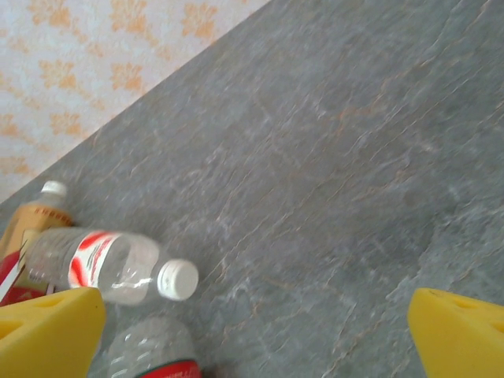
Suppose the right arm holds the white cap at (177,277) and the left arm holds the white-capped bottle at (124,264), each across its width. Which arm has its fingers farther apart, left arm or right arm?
left arm

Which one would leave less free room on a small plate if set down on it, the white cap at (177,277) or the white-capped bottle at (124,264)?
the white-capped bottle

